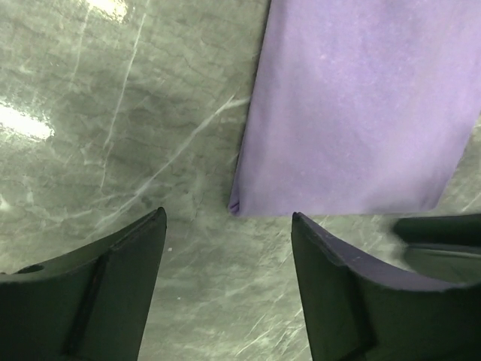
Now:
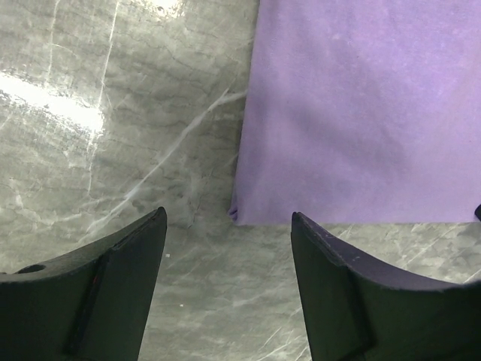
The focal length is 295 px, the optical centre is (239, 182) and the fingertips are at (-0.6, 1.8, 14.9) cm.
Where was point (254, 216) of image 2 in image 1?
[252, 209]
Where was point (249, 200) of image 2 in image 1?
[249, 194]
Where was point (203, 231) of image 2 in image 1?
[203, 225]
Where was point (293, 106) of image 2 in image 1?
[289, 112]
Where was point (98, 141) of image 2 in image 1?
[114, 140]
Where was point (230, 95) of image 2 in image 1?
[234, 101]
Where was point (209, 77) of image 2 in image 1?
[218, 84]
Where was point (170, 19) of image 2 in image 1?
[189, 32]
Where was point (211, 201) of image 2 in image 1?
[213, 196]
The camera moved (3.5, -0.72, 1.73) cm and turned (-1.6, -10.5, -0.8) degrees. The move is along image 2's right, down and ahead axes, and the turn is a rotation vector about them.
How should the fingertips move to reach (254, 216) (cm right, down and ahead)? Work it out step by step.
Same point in image 1: (252, 209)
Lens distortion: small
With the camera's turn undone = (252, 209) rotated by (1.6, 10.5, 0.8) degrees = (307, 202)
Parallax in x = 307 − 254 = 53 px
Pixels from centre = 307 − 239 = 68 px
Depth = (focal length × move right − pixels from centre × move ahead) ÷ parallax = (295 × 3.5 − 68 × 1.73) ÷ 53 = (1032.5 − 117.64) ÷ 53 = 914.86 ÷ 53 = 17.3 cm
Right of the camera = (x − centre x) × depth ÷ focal length = (254 − 239) × 17.3 ÷ 295 = 0.9 cm
Down from the camera = (y − centre y) × depth ÷ focal length = (216 − 182) × 17.3 ÷ 295 = 2.0 cm
Offset = (right, down, depth) − fingertips = (0.9, 2.0, 17.3) − (-0.6, 1.8, 14.9) = (1.5, 0.2, 2.4) cm
Would the fingertips close on that exact spot? no
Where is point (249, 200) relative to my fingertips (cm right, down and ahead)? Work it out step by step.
Same point in image 1: (249, 194)
Lens distortion: small
With the camera's turn undone = (249, 194) rotated by (1.6, 10.5, 0.8) degrees = (304, 186)
Parallax in x = 304 − 249 = 55 px
Pixels from centre = 304 − 239 = 65 px
Depth = (focal length × move right − pixels from centre × move ahead) ÷ parallax = (295 × 3.5 − 65 × 1.73) ÷ 55 = (1032.5 − 112.45) ÷ 55 = 920.05 ÷ 55 = 16.7 cm
Right of the camera = (x − centre x) × depth ÷ focal length = (249 − 239) × 16.7 ÷ 295 = 0.6 cm
Down from the camera = (y − centre y) × depth ÷ focal length = (200 − 182) × 16.7 ÷ 295 = 1.0 cm
Offset = (right, down, depth) − fingertips = (0.6, 1.0, 16.7) − (-0.6, 1.8, 14.9) = (1.2, -0.8, 1.8) cm
Would the fingertips close on that exact spot? no
